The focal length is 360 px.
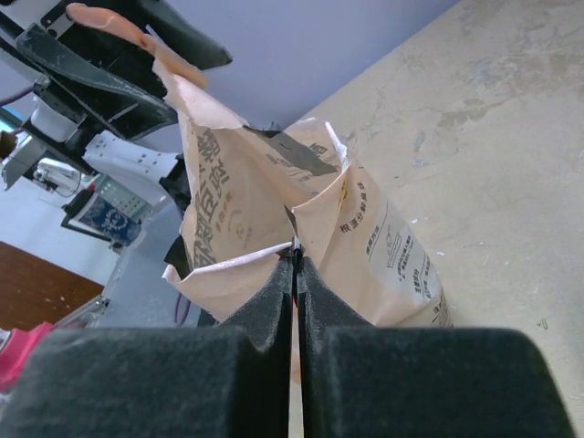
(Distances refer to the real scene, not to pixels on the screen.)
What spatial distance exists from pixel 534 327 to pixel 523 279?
38 mm

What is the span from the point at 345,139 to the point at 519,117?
26.1 cm

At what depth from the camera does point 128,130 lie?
304 millimetres

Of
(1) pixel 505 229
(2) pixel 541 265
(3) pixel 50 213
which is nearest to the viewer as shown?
(2) pixel 541 265

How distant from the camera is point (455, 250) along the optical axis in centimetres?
32.6

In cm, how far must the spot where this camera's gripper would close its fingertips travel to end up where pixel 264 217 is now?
3.4

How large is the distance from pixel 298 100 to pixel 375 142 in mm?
303

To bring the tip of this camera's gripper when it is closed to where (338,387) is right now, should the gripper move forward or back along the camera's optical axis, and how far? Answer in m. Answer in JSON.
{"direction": "back", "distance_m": 0.118}

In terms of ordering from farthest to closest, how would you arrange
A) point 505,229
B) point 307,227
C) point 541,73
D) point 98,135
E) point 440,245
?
1. point 98,135
2. point 541,73
3. point 440,245
4. point 505,229
5. point 307,227

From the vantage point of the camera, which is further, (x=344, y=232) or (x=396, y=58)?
(x=396, y=58)

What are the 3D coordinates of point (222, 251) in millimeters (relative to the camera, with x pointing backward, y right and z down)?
(-171, -36, 13)

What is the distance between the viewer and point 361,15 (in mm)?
634

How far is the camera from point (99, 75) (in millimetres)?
256

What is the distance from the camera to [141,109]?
27.6 centimetres

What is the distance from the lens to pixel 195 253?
0.547 feet

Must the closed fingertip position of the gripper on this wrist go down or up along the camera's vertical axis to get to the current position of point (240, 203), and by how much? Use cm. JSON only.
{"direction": "up", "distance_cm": 2.6}

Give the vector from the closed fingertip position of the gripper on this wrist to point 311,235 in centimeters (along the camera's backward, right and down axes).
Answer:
(-0.6, 0.7, -1.1)

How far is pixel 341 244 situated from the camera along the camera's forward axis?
0.546ft

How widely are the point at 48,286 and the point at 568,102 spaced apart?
2878 millimetres

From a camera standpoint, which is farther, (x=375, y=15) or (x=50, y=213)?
(x=50, y=213)

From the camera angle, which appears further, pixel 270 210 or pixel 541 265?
pixel 541 265

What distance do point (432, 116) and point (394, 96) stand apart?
10.8 cm

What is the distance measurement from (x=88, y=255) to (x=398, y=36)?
2.76 metres

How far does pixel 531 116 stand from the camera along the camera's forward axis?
1.162 ft

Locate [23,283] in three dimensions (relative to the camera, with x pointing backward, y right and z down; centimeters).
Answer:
(-228.9, -177.9, 38.5)

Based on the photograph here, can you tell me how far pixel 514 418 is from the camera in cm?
3.0

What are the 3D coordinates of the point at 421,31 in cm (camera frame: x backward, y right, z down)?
(-61.4, 21.3, -33.3)
